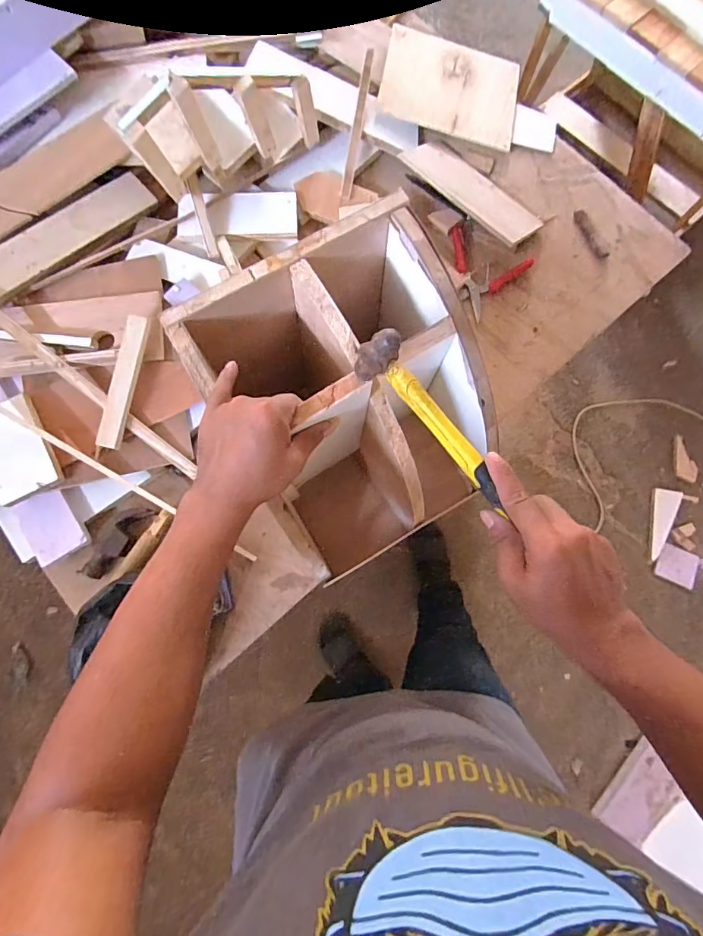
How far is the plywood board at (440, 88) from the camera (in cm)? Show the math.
Edge pixels: (383, 67), (516, 109)
Physical size ≈ 27.0 cm
Size in pixels = √((516 - 383)² + (109 - 67)²) = 139 px
Focal length ≈ 450 px
Depth = focal length · physical size / size in pixels = 450 · 27.0 / 139 = 87.4 cm
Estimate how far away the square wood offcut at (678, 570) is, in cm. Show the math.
Edge pixels: (657, 558), (697, 576)
Physical size ≈ 14.1 cm
Size in pixels = √((697 - 657)² + (576 - 558)²) = 44 px
Depth = focal length · physical size / size in pixels = 450 · 14.1 / 44 = 144.2 cm
